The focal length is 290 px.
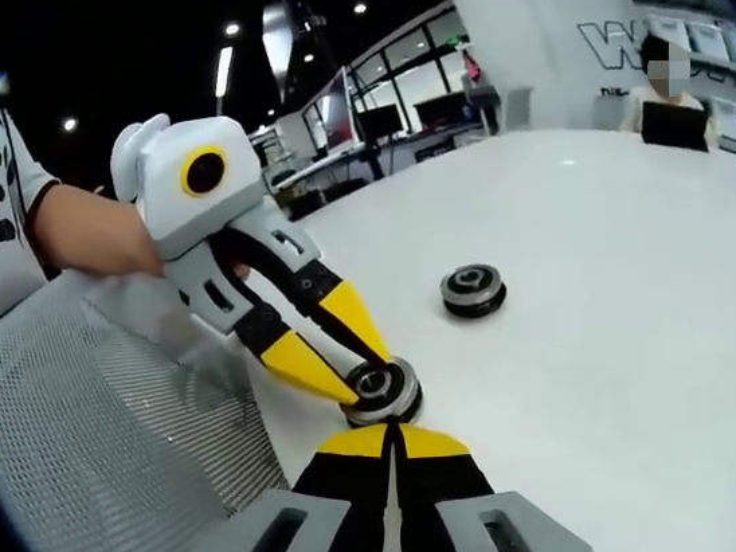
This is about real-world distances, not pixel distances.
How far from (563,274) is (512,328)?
6.9 centimetres

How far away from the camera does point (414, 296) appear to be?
0.224 metres

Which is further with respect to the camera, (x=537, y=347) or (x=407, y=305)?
(x=407, y=305)

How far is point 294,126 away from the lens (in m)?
4.535

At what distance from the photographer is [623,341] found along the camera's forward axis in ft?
0.345

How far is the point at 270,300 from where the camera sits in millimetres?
324

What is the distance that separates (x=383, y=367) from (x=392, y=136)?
2898 mm

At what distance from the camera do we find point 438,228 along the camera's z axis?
1.064 ft

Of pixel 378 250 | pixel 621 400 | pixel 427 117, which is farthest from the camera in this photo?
pixel 427 117

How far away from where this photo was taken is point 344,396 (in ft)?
0.413

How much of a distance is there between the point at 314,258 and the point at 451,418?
11.2cm

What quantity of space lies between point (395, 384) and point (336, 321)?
44 millimetres

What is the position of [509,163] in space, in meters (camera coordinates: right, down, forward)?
(0.291, -0.240, 0.507)

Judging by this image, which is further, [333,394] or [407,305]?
[407,305]

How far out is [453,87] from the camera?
2864mm

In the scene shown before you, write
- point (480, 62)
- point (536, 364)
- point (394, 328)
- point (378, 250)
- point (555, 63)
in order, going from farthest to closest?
point (480, 62), point (555, 63), point (378, 250), point (394, 328), point (536, 364)

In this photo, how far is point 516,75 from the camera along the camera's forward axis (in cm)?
177.4

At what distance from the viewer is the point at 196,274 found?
0.455 feet

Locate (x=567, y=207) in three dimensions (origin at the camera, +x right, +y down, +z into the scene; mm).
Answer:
(226, -81, 260)

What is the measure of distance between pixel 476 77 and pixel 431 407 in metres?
2.728

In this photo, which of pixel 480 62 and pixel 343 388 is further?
pixel 480 62

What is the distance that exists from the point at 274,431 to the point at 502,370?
0.140m

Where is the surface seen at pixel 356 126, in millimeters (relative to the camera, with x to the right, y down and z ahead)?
(-42, -442, 760)
